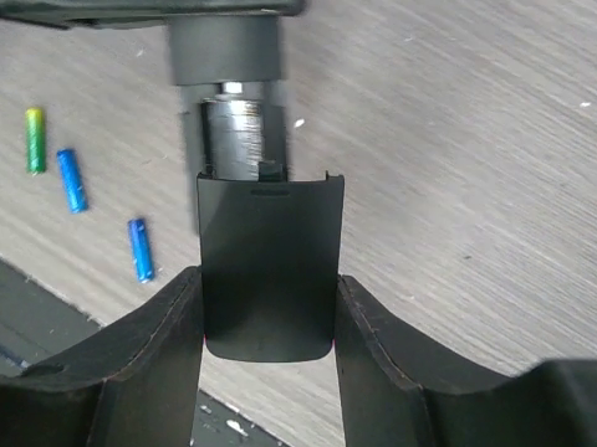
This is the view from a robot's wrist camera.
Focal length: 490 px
the spot at (275, 106) camera depth ... 16 cm.
the spot at (516, 364) distance from viewpoint ... 32 cm.
the spot at (542, 312) distance from viewpoint ... 31 cm.
the spot at (275, 106) → the spot at (542, 312) length ... 24 cm.
sensor-to-spot at (101, 37) distance ... 31 cm.
estimated depth of the spot at (464, 224) ... 31 cm.
